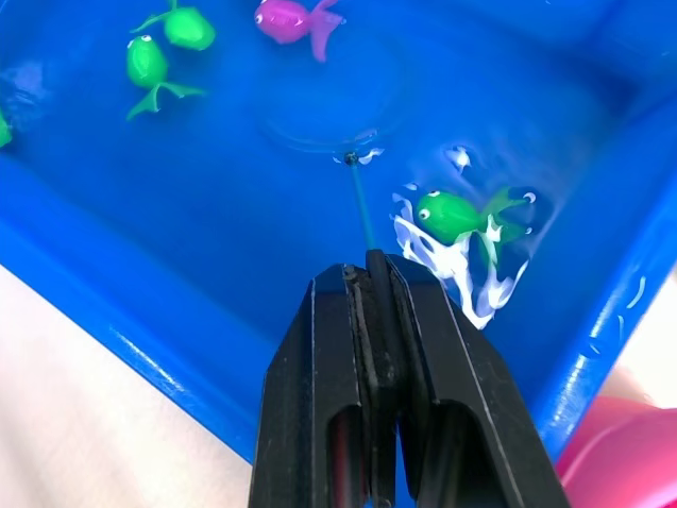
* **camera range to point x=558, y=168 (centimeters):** 15.9
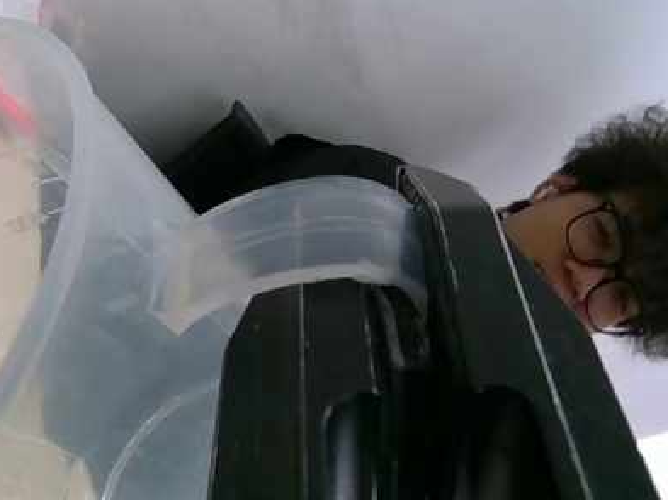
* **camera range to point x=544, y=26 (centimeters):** 79.6
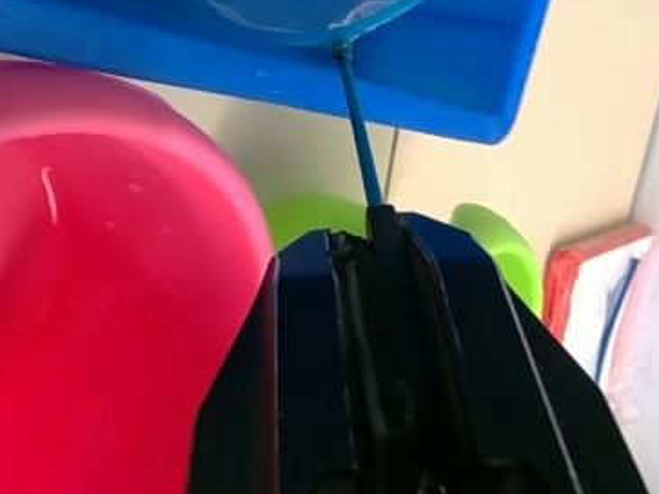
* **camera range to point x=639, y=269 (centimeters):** 65.5
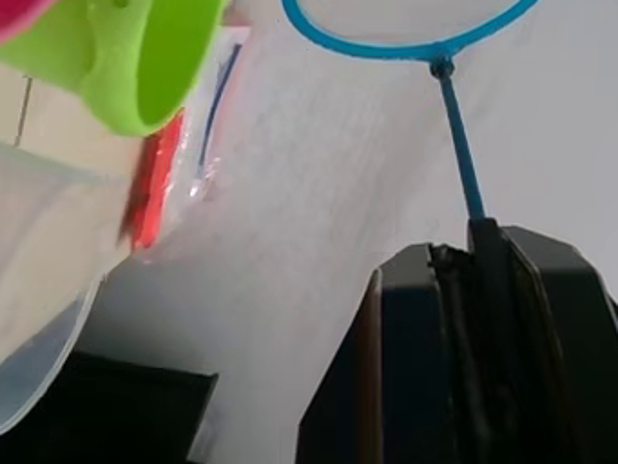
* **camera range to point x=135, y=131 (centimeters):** 32.7
